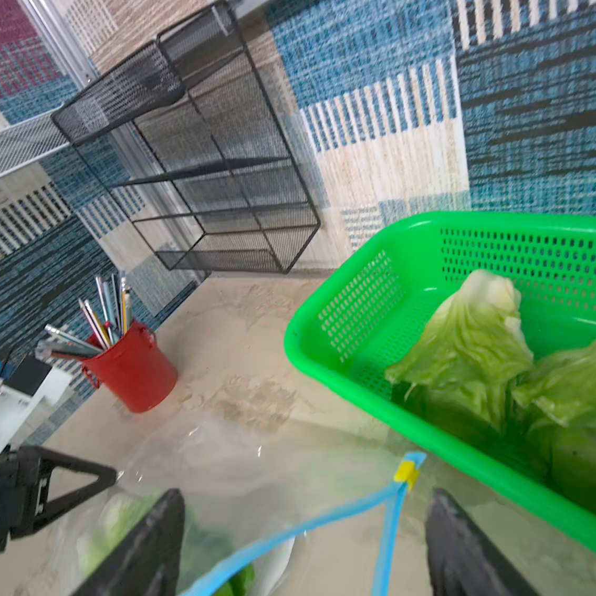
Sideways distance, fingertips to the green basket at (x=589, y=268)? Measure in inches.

Approximately 10.8 inches right.

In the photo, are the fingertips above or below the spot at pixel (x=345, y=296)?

In the photo, the fingertips are below the spot at pixel (x=345, y=296).

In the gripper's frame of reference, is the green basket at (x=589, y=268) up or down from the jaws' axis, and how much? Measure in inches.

Shift 1.2 inches down.

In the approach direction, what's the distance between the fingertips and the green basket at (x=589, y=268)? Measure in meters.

0.266 meters from the fingertips.

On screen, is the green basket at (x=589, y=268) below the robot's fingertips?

No.

